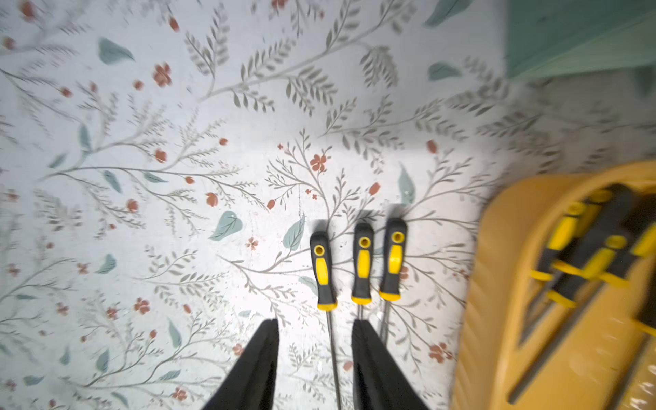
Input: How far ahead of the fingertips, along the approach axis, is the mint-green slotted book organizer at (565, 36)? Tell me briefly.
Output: Roughly 8 centimetres ahead of the tips.
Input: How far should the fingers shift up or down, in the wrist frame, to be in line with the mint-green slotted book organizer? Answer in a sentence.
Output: Offset is 11 centimetres up.
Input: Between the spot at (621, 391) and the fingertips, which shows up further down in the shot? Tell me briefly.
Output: In the shot, the spot at (621, 391) appears further down.
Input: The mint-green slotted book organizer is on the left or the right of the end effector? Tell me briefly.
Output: right
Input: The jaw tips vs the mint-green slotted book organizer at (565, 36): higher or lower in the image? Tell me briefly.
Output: The jaw tips are lower in the image.
